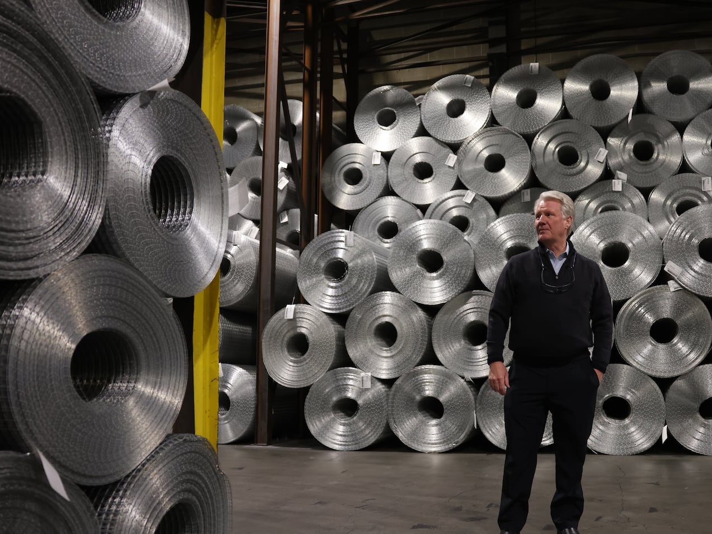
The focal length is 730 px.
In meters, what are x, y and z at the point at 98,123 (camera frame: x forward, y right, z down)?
(1.80, -0.64, -0.35)

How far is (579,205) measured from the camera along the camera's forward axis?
6.89 meters

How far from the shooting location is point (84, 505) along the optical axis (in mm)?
1693

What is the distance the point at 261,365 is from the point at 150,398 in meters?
4.51

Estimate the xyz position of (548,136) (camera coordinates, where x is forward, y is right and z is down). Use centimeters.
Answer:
(699, 183, -124)

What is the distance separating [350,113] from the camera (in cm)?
942

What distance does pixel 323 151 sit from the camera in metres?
8.48

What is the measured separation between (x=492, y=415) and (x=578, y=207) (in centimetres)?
220

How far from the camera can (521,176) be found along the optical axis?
6953mm

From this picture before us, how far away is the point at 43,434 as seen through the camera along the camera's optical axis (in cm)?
158

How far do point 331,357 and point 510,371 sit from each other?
323 cm

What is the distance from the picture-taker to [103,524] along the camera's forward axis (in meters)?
1.81

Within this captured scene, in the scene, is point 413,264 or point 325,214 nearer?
point 413,264

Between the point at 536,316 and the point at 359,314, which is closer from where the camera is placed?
the point at 536,316

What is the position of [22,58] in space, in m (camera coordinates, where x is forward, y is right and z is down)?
(1.57, -0.72, -0.45)

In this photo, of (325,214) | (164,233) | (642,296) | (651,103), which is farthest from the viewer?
(325,214)

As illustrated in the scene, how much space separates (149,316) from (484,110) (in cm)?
600

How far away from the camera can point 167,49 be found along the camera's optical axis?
2147mm

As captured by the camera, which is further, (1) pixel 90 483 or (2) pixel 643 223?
(2) pixel 643 223

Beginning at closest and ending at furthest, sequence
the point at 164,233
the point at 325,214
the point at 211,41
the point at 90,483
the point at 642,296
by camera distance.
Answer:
the point at 90,483
the point at 164,233
the point at 211,41
the point at 642,296
the point at 325,214

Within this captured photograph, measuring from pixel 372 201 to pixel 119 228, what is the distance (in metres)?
6.06

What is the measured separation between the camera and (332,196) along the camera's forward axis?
8.09 metres

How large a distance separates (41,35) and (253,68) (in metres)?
9.42
